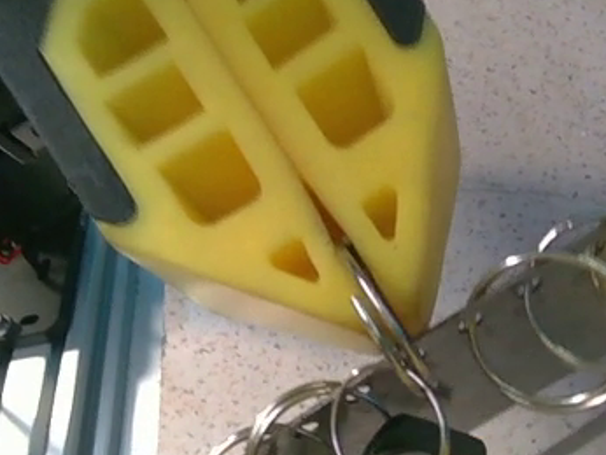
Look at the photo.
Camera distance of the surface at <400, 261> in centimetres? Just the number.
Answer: 8.6
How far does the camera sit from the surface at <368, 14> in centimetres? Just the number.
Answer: 8.8
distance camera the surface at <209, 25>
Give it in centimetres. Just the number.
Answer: 9.1
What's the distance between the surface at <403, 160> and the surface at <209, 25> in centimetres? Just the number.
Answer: 3.1
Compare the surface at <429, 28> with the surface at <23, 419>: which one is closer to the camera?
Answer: surface at <429, 28>
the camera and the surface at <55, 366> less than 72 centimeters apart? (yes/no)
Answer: yes
